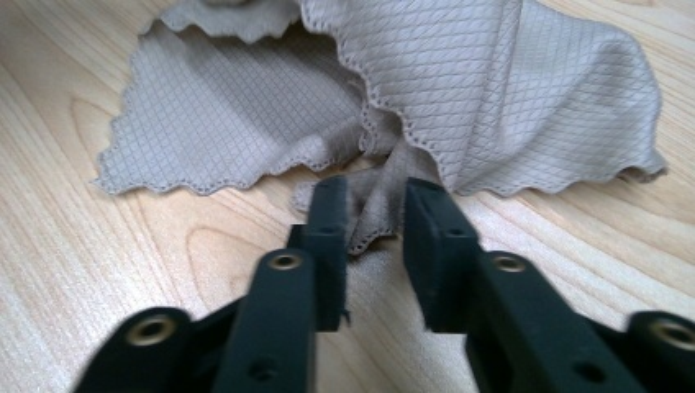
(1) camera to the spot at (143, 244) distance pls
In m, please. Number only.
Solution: 0.109
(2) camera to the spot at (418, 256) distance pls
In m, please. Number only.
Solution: 0.080
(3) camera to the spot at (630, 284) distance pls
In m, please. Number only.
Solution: 0.109
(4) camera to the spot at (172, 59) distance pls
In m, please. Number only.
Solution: 0.143
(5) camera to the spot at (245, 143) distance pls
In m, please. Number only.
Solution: 0.127
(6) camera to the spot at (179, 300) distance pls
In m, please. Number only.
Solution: 0.102
